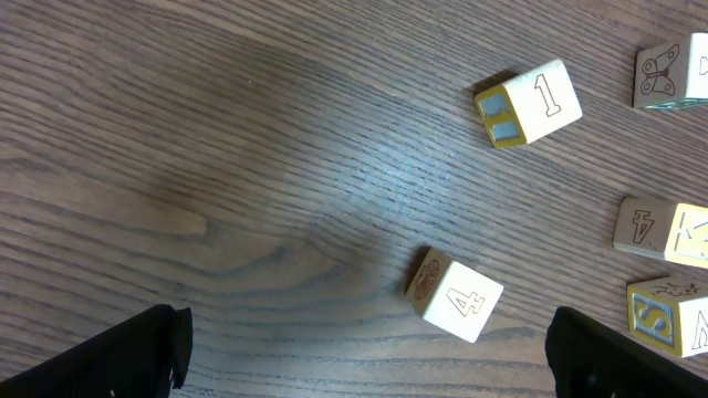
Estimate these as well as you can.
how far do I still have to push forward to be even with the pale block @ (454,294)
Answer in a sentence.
The remaining forward travel before the fingers are even with the pale block @ (454,294) is 5.7 centimetres.

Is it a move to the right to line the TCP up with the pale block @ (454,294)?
Yes.

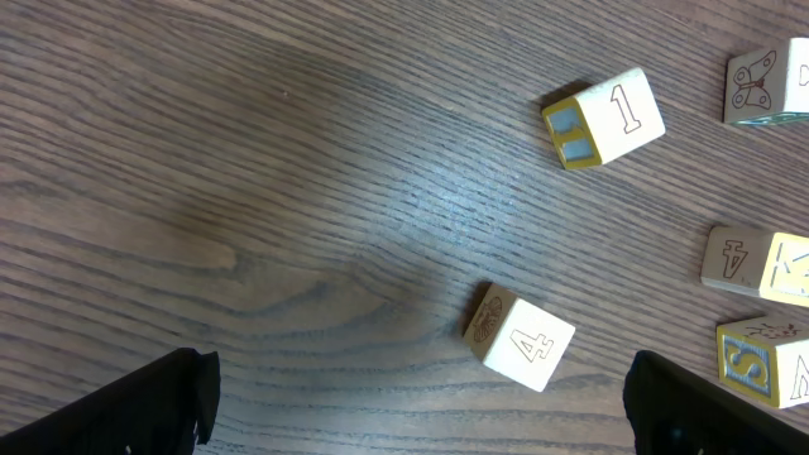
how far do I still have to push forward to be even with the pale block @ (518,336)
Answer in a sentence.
The remaining forward travel before the fingers are even with the pale block @ (518,336) is 5.7 centimetres.

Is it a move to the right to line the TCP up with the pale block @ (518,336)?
Yes.

